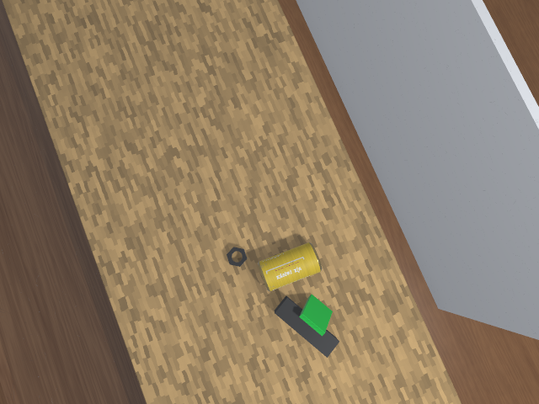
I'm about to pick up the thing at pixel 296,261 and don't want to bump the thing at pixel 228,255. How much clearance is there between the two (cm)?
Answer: Roughly 2.7 centimetres.
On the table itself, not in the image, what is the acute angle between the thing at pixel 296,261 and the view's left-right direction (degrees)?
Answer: Roughly 21 deg.
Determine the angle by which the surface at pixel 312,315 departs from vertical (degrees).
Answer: Roughly 34 deg.
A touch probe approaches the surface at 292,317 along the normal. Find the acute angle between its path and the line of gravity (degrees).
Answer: Roughly 0 deg.
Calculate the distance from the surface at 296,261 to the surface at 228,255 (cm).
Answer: Roughly 15.0 centimetres.
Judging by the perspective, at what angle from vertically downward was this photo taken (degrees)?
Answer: Roughly 8 deg.
